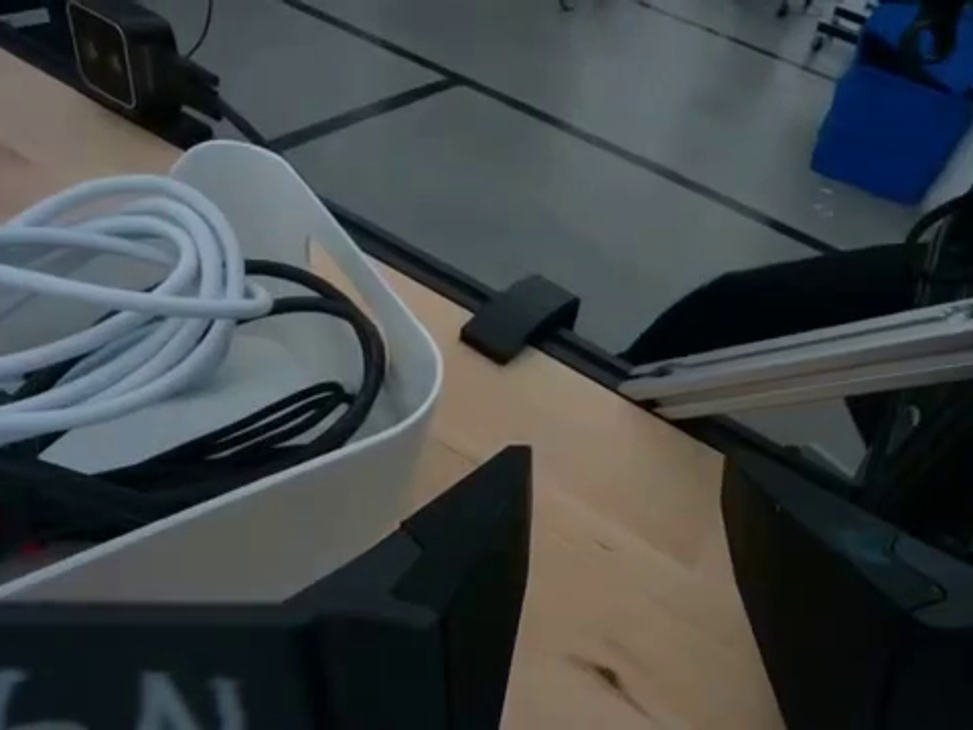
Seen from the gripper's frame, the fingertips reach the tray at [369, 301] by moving 2.8 in to the left, 0.4 in up and 3.6 in forward.
